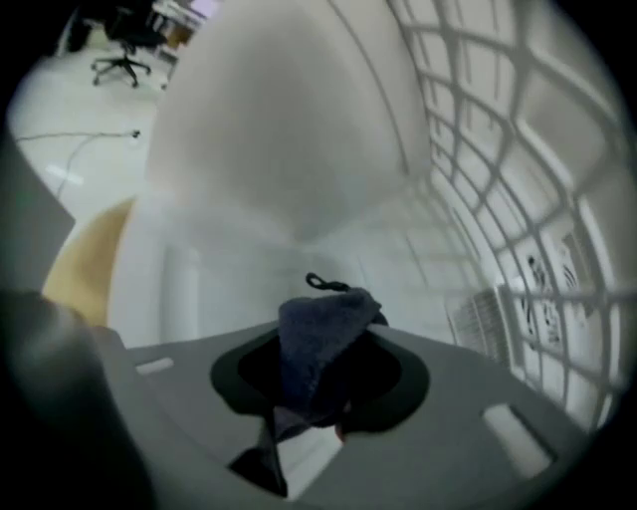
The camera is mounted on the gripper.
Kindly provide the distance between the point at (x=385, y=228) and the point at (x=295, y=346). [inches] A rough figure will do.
5
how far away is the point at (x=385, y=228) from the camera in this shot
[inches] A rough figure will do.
6
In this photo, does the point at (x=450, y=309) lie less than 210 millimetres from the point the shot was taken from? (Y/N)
Y.
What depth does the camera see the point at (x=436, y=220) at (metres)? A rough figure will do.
0.13
